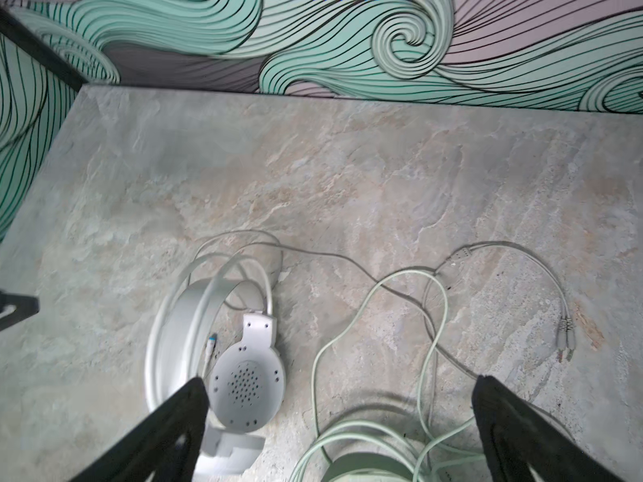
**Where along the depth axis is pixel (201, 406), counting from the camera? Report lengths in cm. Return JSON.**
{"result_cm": 9.9}

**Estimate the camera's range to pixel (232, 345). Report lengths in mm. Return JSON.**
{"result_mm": 407}

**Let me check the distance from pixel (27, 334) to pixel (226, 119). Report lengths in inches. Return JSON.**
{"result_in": 18.6}

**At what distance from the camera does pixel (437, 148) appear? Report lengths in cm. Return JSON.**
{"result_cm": 42.3}

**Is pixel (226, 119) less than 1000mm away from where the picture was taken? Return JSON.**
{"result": true}

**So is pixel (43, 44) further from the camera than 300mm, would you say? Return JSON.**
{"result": true}

